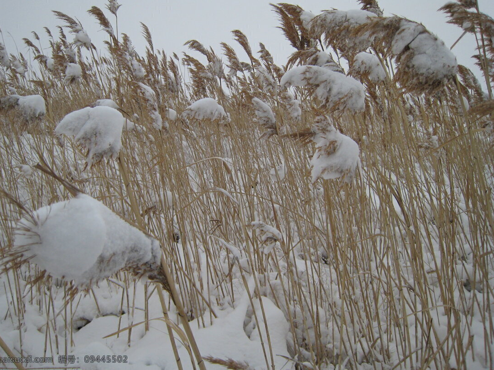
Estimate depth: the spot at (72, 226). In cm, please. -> about 44.1 cm
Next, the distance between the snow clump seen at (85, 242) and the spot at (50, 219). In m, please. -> about 0.061 m
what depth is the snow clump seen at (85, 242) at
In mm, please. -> about 440 mm
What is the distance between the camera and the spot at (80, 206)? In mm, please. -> about 461 mm
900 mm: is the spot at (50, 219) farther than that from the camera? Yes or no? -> no
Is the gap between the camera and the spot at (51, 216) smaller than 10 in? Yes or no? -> no
